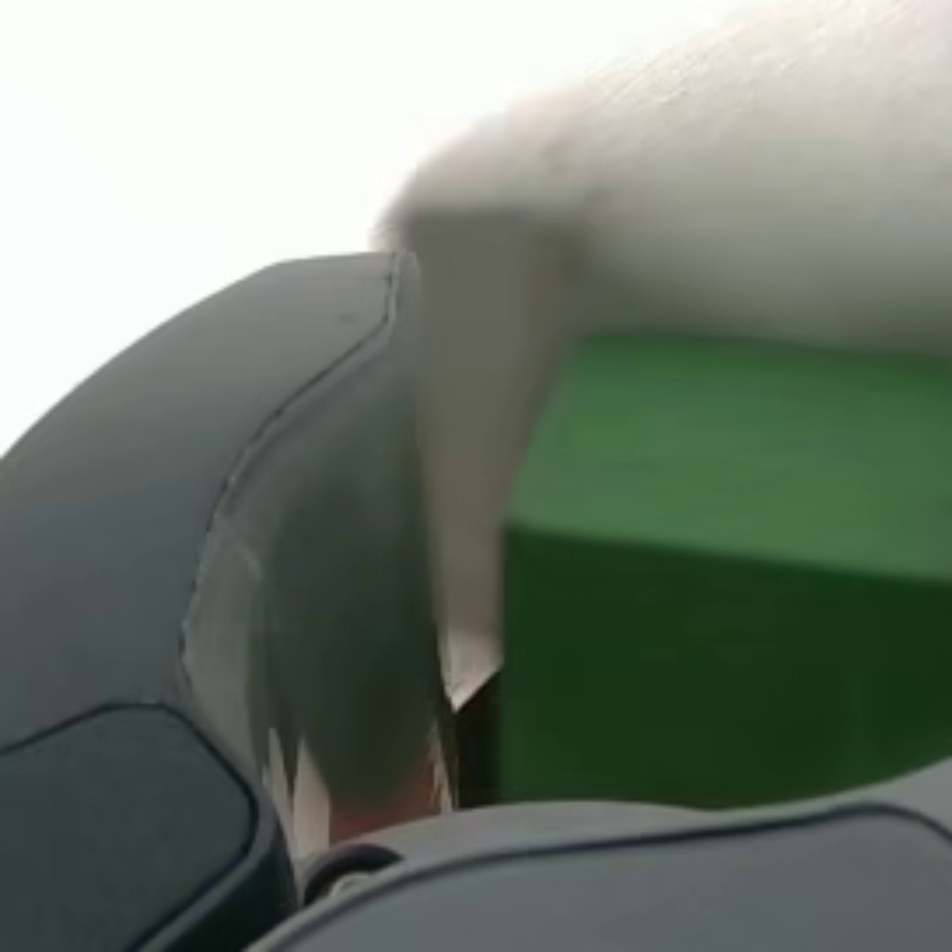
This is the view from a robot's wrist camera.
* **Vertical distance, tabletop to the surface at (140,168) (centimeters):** 0.0
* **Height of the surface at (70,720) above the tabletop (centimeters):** 8.5
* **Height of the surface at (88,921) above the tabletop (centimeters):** 9.6
